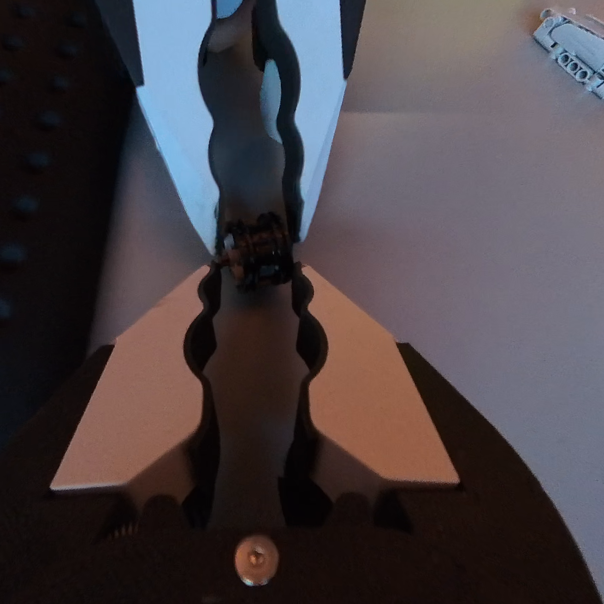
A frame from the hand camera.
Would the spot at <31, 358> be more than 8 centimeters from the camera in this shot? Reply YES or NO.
YES

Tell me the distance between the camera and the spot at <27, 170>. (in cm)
13.6

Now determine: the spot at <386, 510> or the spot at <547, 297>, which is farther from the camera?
spot at <547, 297>

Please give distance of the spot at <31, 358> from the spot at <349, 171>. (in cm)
16.7

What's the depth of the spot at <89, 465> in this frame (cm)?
6.3

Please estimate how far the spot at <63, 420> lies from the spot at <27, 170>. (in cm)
11.9

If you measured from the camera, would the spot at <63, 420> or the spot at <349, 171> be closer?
spot at <63, 420>

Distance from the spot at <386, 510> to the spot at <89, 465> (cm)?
5.3

